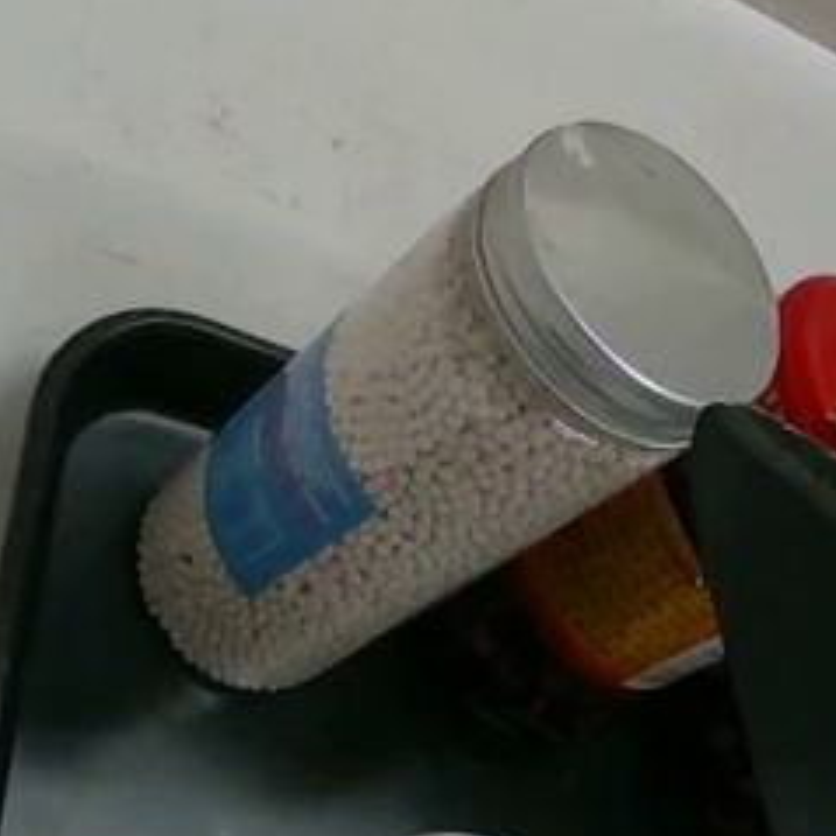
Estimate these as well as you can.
Could you tell me the width of the jar at <543, 351>? Give it in centimetres. Roughly is fine. Tell me briefly.
I'd estimate 6 cm.

